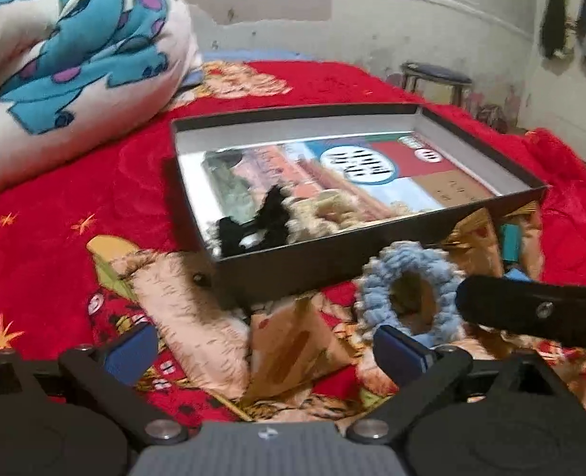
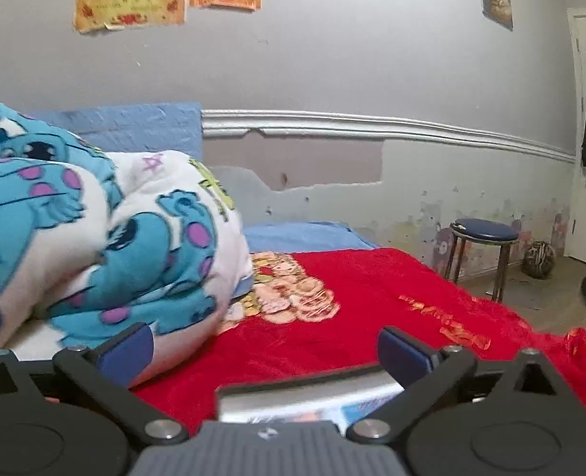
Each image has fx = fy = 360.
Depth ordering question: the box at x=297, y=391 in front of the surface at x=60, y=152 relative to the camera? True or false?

True.

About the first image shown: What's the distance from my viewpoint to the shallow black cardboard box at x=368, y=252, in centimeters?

22

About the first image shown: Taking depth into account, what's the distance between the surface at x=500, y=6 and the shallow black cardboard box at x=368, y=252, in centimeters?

254

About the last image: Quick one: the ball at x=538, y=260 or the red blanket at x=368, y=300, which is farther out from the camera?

ball

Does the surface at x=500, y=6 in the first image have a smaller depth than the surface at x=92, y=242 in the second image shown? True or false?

False.

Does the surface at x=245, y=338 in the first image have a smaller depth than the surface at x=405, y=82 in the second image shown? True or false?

True.

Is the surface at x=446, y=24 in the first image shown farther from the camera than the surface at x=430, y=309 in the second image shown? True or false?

True.

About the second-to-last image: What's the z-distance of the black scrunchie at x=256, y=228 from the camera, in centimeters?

22

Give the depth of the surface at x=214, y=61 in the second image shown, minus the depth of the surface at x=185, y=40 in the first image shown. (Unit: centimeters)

65

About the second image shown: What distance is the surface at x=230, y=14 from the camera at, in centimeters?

105

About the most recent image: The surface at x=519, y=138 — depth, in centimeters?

178

